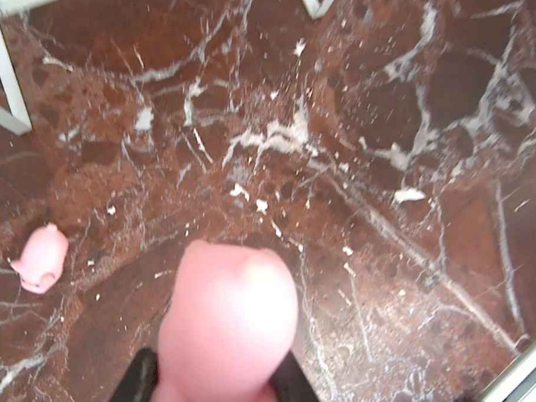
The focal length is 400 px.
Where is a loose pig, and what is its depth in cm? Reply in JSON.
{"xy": [42, 258], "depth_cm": 30.1}
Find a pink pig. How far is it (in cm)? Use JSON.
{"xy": [226, 313], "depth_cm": 7.8}
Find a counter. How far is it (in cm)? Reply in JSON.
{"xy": [417, 134], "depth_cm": 36.8}
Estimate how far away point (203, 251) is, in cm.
9.0
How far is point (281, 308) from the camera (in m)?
0.082
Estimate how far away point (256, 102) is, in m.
0.364
